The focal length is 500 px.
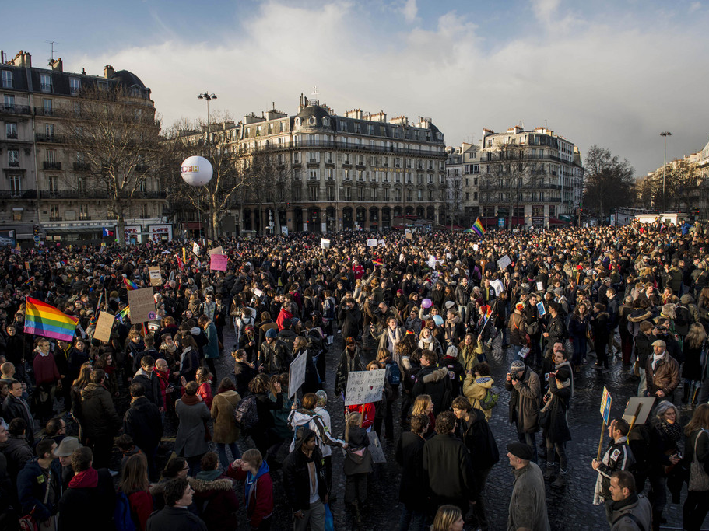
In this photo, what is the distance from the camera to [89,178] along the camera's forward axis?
47.8 m

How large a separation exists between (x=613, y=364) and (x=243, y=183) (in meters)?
42.6

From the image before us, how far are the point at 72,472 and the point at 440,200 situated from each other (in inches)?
2915

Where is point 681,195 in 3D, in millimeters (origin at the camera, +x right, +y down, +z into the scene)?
(45862, -9831, 68429)

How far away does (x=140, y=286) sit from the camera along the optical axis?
15372 millimetres

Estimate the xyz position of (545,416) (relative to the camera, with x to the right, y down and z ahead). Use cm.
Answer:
(225, 178, 580)

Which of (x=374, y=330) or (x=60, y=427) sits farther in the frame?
(x=374, y=330)

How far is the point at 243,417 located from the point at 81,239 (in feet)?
156

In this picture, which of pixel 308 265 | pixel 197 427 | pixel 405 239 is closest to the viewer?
pixel 197 427

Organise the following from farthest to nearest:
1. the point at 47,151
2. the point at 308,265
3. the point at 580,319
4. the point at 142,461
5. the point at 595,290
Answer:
the point at 47,151
the point at 308,265
the point at 595,290
the point at 580,319
the point at 142,461

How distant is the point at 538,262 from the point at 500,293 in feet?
19.6

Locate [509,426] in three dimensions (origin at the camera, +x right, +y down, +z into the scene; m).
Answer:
(2.34, 2.43, 7.44)

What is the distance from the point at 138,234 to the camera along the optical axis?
44262 millimetres

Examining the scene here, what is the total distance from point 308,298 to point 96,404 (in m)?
6.61

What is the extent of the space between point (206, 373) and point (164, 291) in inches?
331

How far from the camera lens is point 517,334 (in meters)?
9.46

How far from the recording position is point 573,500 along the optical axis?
5.49 m

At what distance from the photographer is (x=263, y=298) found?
12.5m

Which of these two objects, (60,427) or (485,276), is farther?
(485,276)

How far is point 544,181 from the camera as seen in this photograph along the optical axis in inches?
3075

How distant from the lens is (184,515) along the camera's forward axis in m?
3.58

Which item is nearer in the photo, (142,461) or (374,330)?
(142,461)

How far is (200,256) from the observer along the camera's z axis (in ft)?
85.9
